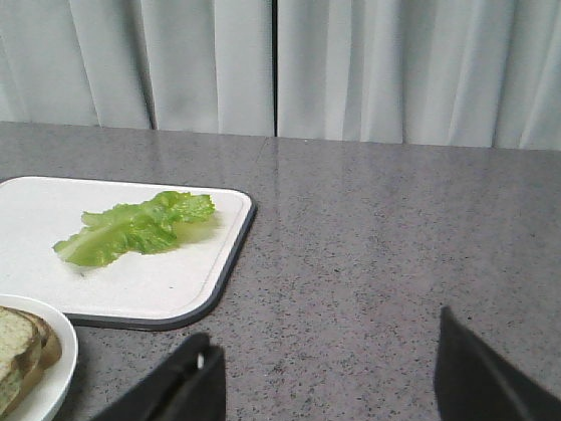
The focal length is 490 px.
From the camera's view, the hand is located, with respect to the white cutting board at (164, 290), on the right.
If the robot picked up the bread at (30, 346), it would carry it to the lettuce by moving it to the right in the frame.
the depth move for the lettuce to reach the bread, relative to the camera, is closer
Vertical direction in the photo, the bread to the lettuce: up.
